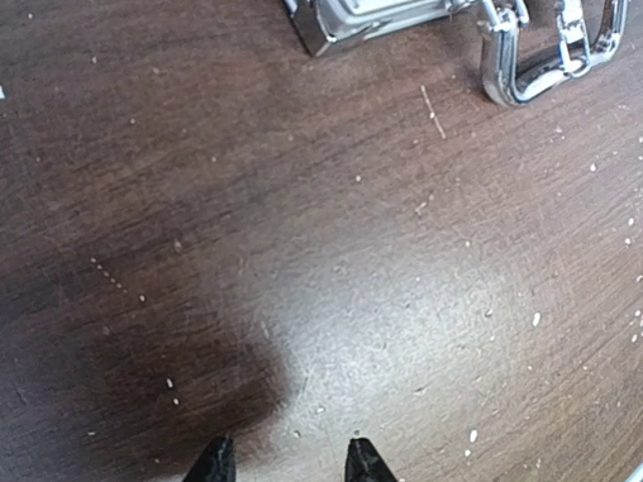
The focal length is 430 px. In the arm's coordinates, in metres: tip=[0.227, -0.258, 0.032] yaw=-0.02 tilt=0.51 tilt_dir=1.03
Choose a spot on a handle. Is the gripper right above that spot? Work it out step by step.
Handle: pixel (568, 61)
Where the gripper would land: (266, 419)
Error right in the image ≈ 0.112 m
Error up in the image ≈ 0.121 m
Image right, in the arm's axes = (cos(yaw), sin(yaw)) = (cos(-0.02), sin(-0.02)) = (1.000, -0.020)
Image up, in the arm's axes = (-sin(yaw), cos(yaw)) = (0.020, 1.000)
Move = error right × image right + error up × image up = 0.112 × (1.000, -0.020) + 0.121 × (0.020, 1.000) = (0.114, 0.119) m
New position = tip + move = (0.227, -0.258) + (0.114, 0.119) = (0.341, -0.139) m
Length of the move = √(0.114² + 0.119²) = 0.165 m
Lined up (within 0.02 m)? 0.165 ≥ 0.02, so no
